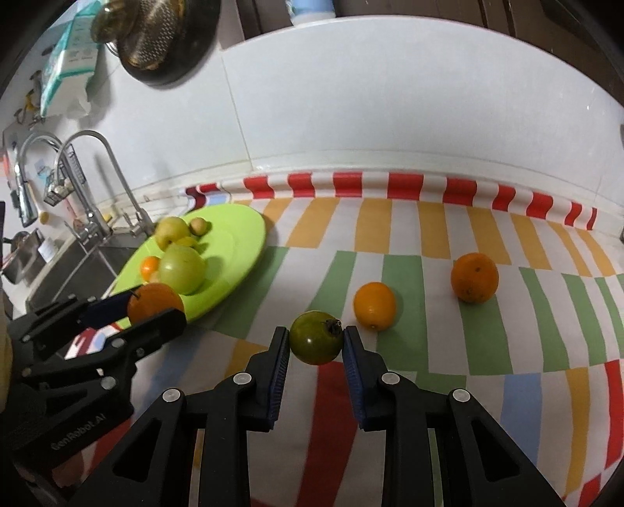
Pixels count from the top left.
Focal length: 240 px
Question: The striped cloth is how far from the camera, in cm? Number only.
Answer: 23

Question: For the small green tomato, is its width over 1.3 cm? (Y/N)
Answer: Y

